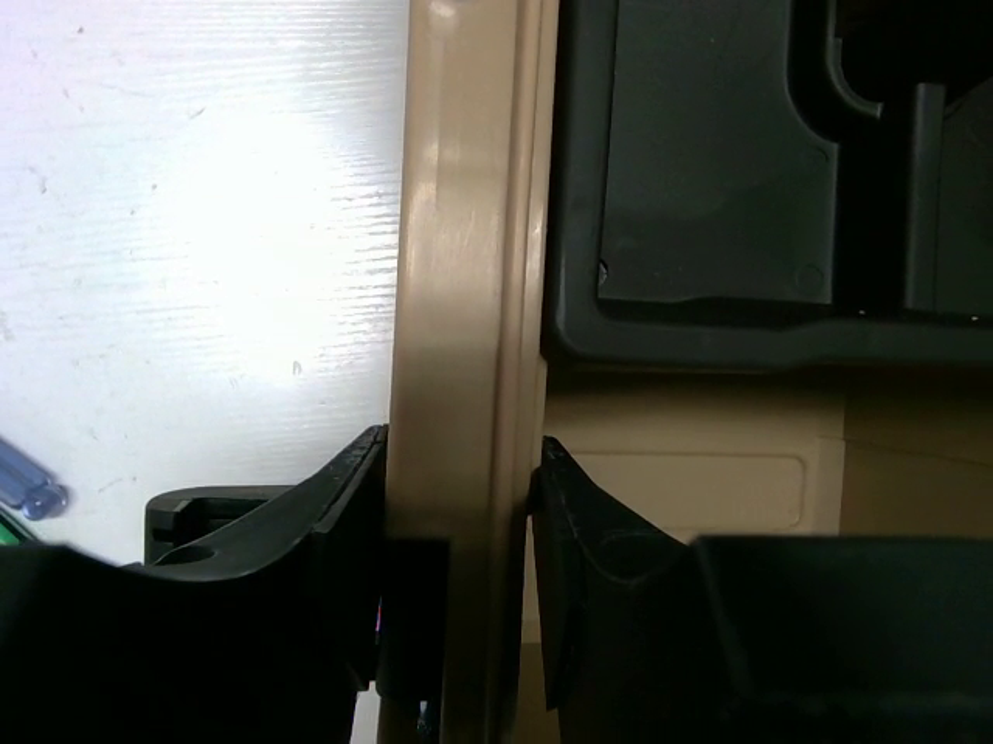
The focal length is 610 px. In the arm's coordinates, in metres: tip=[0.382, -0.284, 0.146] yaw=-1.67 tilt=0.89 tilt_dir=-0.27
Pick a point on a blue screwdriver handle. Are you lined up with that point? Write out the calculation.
Blue screwdriver handle: pixel (31, 481)
Spot straight below the gripper: (462, 446)
Gap right in the image ≈ -0.157 m
Gap up in the image ≈ -0.028 m
Image right, in the arm's axes = (cos(yaw), sin(yaw)) = (cos(-1.67), sin(-1.67)) = (-0.099, -0.995)
Image up, in the arm's axes = (-sin(yaw), cos(yaw)) = (0.995, -0.099)
Move = gap right × image right + gap up × image up = -0.157 × (-0.099, -0.995) + (-0.028) × (0.995, -0.099) = (-0.012, 0.159) m
Target = tip + move = (0.382, -0.284) + (-0.012, 0.159) = (0.370, -0.125) m
Length of the move = √((-0.012)² + 0.159²) = 0.159 m
Lined up (within 0.02 m)? 0.159 ≥ 0.02, so no
